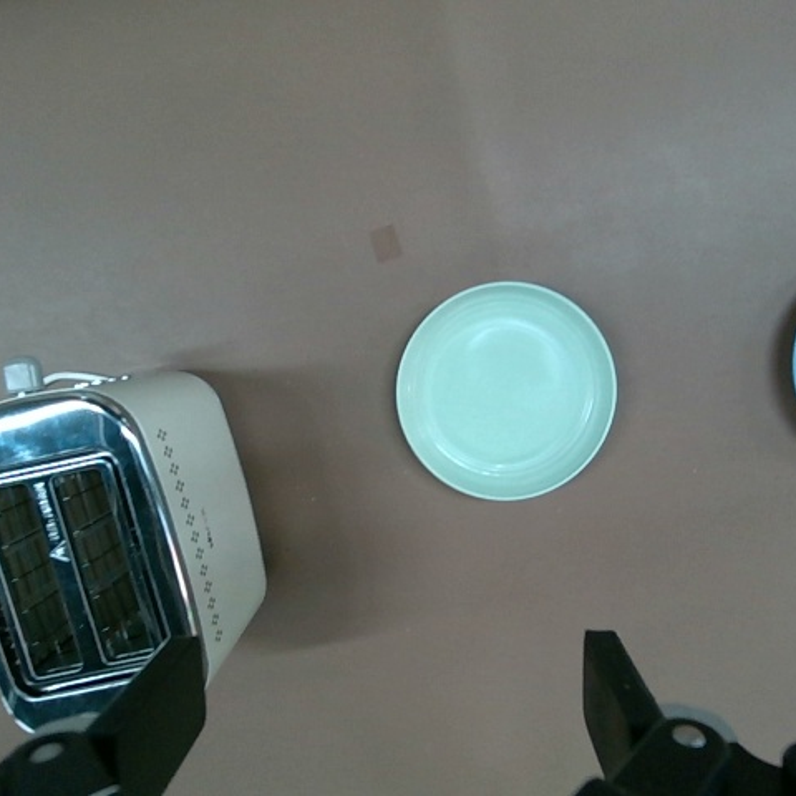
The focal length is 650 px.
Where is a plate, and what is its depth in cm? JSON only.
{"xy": [508, 377], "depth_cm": 59.5}
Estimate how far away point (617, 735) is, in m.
0.12
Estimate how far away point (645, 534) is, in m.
0.62
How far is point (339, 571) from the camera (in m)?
0.63
